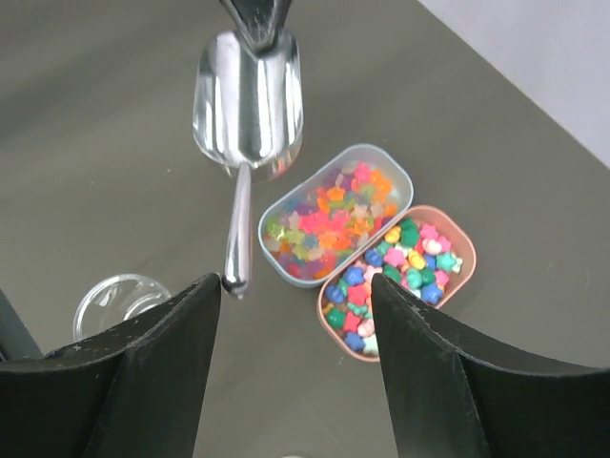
(1) How far away does the pale blue tray at (276, 215) sit from the point where this was shot?
Solution: about 43.7 cm
(2) Give me the range from the camera to the pink tray at (463, 249).
Solution: about 43.2 cm
(3) distance the pale blue tray at (276, 215) and the pink tray at (463, 249)
Solution: about 22.1 cm
